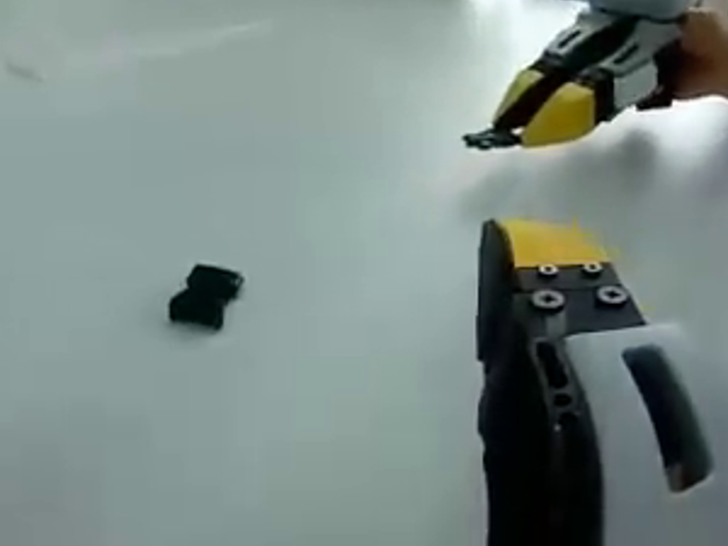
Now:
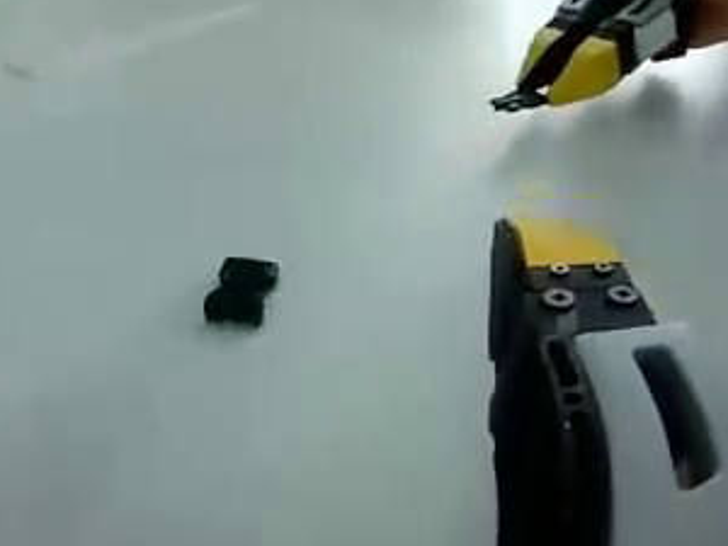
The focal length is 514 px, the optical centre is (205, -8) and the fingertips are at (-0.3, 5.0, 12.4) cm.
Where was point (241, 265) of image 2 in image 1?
[208, 273]
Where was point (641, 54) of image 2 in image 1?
[620, 103]
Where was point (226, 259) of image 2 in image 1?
[196, 266]
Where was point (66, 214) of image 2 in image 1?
[57, 212]
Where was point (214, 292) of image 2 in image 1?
[180, 295]
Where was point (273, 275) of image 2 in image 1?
[236, 284]
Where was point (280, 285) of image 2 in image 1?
[242, 294]
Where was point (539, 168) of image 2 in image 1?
[513, 207]
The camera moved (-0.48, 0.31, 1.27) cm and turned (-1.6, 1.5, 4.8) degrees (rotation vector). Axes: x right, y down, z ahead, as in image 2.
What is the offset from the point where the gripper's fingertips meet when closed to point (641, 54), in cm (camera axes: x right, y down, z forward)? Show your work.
Match in image 1: (620, 103)
Lens distortion: too large to triangulate
Depth by eye ~ 20.4 cm
Right of the camera ~ 23.9 cm
Down from the camera ~ 3.4 cm
From the fingertips = (right, down, depth) - fingertips = (23.9, 3.4, 20.4) - (-0.3, 5.0, 12.4) = (24.2, -1.6, 8.0) cm
Would closing now pinch that exact spot? no
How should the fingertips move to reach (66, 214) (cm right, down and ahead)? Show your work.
Match in image 1: (57, 212)
Lens distortion: too large to triangulate
Depth by eye ~ 20.9 cm
Right of the camera ~ -6.2 cm
Down from the camera ~ 10.0 cm
From the fingertips = (right, down, depth) - fingertips = (-6.2, 10.0, 20.9) - (-0.3, 5.0, 12.4) = (-5.9, 5.0, 8.5) cm
Would closing now pinch that exact spot? no
